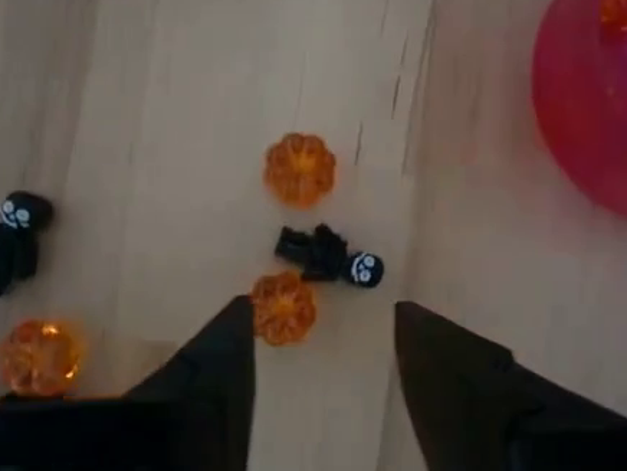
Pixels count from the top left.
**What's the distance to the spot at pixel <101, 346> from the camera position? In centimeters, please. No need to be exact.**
Around 15 cm

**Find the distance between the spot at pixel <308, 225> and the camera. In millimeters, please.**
Around 158 mm

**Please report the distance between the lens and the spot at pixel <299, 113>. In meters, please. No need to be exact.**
Around 0.16 m

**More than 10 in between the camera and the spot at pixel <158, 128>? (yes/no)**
No

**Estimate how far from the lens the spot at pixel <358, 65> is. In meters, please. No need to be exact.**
Around 0.16 m

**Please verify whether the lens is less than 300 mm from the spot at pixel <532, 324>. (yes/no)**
Yes

